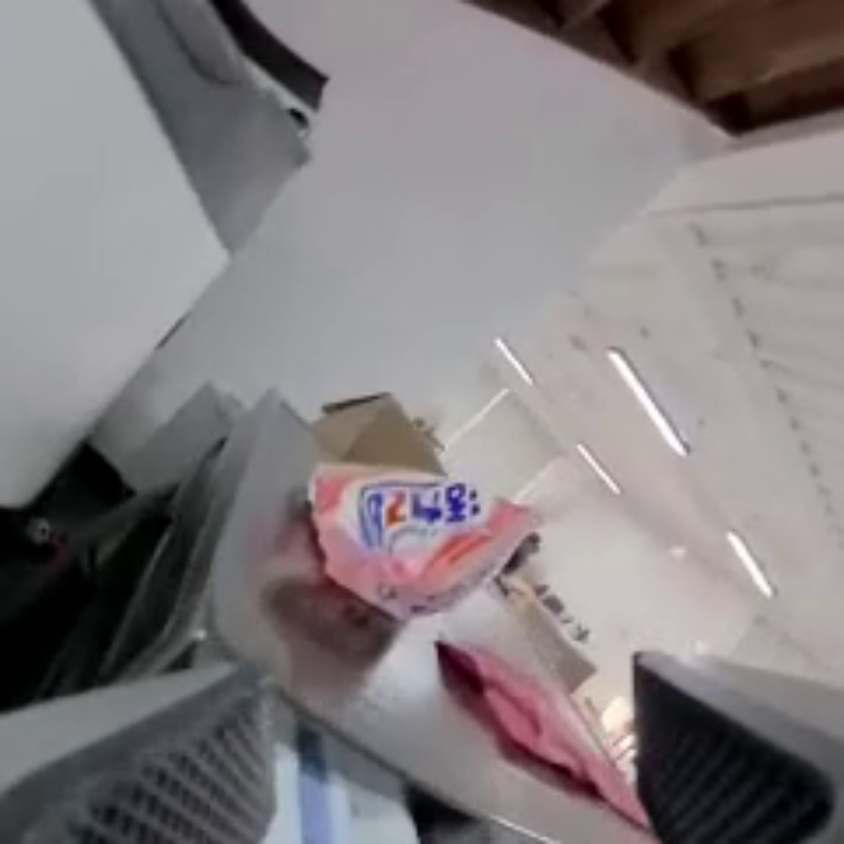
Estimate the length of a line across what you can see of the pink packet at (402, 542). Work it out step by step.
Actual size ≈ 15.6 cm
Edges: (315, 534), (511, 553)
Size in pixels = √((511 − 315)² + (553 − 534)²) = 197 px
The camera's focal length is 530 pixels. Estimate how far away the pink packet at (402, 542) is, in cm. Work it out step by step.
Depth = focal length × actual size ÷ size in pixels = 530 × 15.6 ÷ 197 = 42.0 cm
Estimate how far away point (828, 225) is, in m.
1.73
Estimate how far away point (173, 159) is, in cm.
30.1
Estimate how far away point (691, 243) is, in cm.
245.9
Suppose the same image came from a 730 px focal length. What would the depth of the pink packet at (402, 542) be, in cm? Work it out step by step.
Depth = focal length × actual size ÷ size in pixels = 730 × 15.6 ÷ 197 = 57.8 cm
